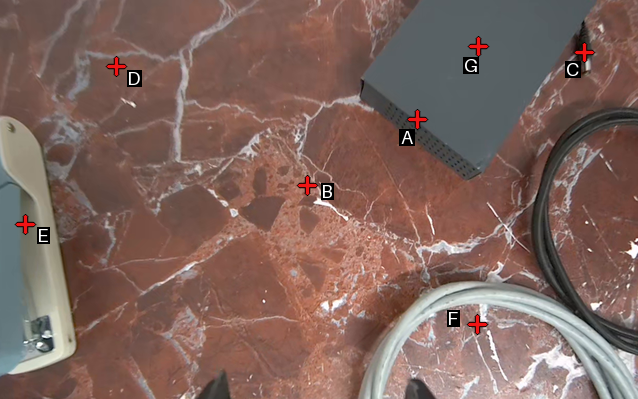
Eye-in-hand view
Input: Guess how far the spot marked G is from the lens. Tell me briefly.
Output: 0.251 meters.
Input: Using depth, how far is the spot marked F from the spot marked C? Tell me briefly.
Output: Estimated: 0.215 meters.
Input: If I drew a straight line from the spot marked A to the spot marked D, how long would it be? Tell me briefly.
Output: 0.228 meters
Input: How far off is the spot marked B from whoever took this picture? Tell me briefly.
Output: Roughly 0.256 meters.
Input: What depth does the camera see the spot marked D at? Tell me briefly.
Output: About 0.267 meters.
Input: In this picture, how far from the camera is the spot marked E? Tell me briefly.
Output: About 0.230 meters from the camera.
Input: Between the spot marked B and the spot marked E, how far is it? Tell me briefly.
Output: 0.189 meters or so.
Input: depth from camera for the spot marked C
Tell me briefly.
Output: About 0.277 meters.
